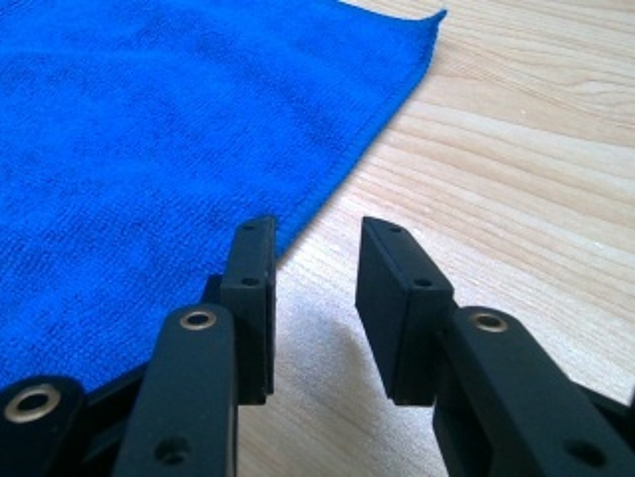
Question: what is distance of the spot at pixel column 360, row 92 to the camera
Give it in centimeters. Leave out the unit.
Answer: 17.3

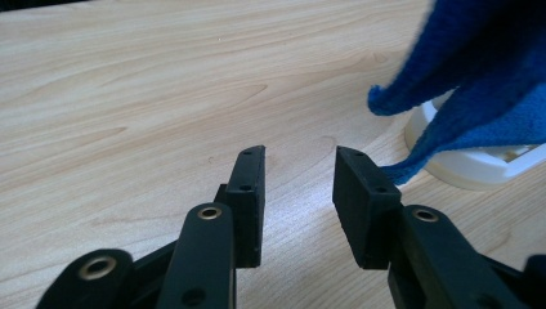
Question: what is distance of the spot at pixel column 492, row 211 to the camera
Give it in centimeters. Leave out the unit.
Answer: 15.2

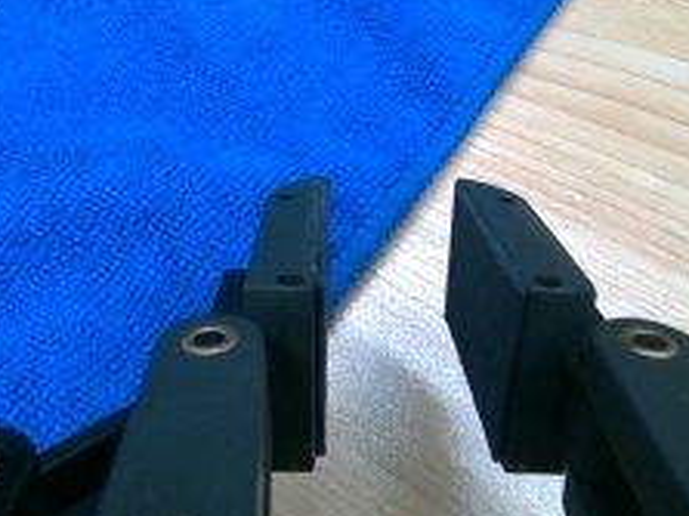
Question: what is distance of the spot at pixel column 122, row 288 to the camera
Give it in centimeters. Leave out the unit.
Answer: 12.1

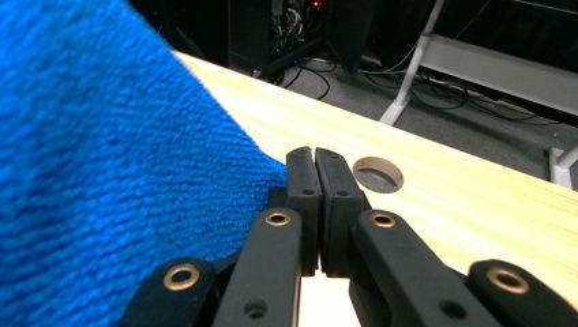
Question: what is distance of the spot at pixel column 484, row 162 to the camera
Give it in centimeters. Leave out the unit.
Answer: 30.9

